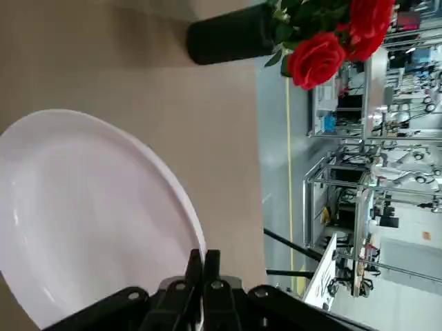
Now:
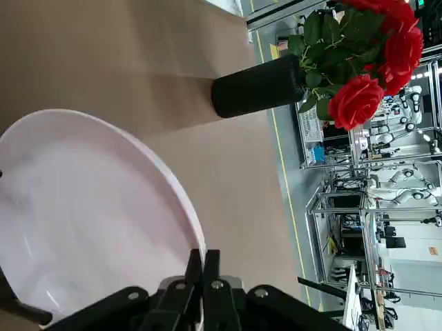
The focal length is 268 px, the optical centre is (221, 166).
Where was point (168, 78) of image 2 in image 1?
[136, 15]
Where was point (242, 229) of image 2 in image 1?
[205, 175]
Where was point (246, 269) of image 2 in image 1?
[204, 212]
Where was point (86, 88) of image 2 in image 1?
[37, 10]
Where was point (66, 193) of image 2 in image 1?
out of view
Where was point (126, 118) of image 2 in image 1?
[82, 47]
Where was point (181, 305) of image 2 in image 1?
on the gripper
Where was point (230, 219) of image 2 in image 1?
[192, 163]
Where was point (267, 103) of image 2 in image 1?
[237, 53]
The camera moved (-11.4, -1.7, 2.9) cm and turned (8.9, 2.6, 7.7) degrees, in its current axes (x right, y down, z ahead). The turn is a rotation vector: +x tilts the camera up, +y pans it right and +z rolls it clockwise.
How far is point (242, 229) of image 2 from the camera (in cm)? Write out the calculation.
Match in image 1: (205, 175)
Lens distortion: small
Corrected for the turn = (205, 175) rotated by (-8.9, -2.6, -7.7) degrees = (197, 220)
Disparity in x = 197 − 242 = -45 px
Pixels from centre = 197 − 221 = -24 px
Depth = (focal length × move right − pixels from centre × move ahead) ÷ disparity = (268 × (-11.4) − (-24) × 2.9) ÷ (-45) = (-3055.2 − (-69.6)) ÷ (-45) = -2985.6 ÷ (-45) = 66.3 cm
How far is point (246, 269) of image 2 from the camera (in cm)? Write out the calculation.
Match in image 1: (204, 212)
Lens distortion: small
Corrected for the turn = (204, 212) rotated by (-8.9, -2.6, -7.7) degrees = (200, 259)
Disparity in x = 200 − 246 = -46 px
Pixels from centre = 200 − 221 = -21 px
Depth = (focal length × move right − pixels from centre × move ahead) ÷ disparity = (268 × (-11.4) − (-21) × 2.9) ÷ (-46) = (-3055.2 − (-60.9)) ÷ (-46) = -2994.3 ÷ (-46) = 65.1 cm
